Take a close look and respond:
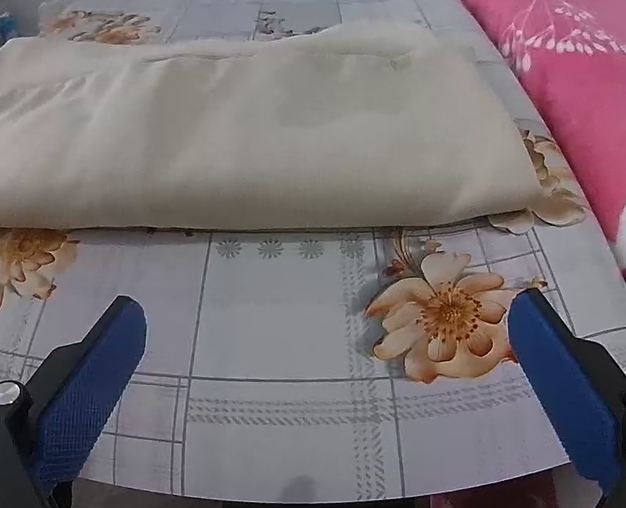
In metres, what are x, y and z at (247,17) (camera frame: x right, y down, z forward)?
(-0.082, -0.284, 0.488)

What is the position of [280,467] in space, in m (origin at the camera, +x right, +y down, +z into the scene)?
(-0.015, 0.100, 0.193)

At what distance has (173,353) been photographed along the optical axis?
0.23 m

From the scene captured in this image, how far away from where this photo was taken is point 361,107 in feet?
0.99

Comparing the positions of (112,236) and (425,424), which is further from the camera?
(112,236)

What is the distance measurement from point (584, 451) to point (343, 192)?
205mm

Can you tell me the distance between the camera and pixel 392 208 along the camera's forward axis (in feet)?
0.86

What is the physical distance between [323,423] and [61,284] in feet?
0.58

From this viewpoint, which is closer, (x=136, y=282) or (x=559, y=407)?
(x=559, y=407)

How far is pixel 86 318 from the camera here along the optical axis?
0.779 feet

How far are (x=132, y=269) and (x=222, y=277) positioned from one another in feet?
0.19

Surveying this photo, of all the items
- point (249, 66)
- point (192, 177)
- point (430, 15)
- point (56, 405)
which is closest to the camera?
point (56, 405)

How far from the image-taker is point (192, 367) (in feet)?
0.73

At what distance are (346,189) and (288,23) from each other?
1.050ft

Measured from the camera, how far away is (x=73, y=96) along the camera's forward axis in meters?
0.31

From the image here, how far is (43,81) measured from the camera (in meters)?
0.33

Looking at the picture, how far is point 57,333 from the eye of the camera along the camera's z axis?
22.9 centimetres

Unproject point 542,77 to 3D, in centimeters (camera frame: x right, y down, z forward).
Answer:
(22.8, -16.6, 37.6)

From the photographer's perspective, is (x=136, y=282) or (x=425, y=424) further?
(x=136, y=282)

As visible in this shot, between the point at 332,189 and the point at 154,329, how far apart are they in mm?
129

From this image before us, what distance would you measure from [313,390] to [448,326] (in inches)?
3.13

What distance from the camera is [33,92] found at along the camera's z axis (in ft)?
1.04

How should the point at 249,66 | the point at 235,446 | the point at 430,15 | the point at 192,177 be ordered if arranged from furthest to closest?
the point at 430,15 → the point at 249,66 → the point at 192,177 → the point at 235,446
